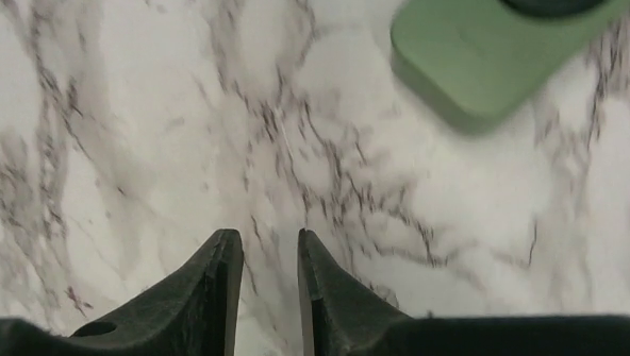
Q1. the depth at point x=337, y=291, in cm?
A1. Around 9.1 cm.

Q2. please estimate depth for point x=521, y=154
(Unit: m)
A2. Around 0.160 m.

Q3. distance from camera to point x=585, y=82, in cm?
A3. Around 15.8 cm.

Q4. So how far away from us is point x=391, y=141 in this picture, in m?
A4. Around 0.169 m.

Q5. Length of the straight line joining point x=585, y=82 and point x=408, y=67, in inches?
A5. Around 2.4 in.

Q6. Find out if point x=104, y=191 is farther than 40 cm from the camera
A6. No.

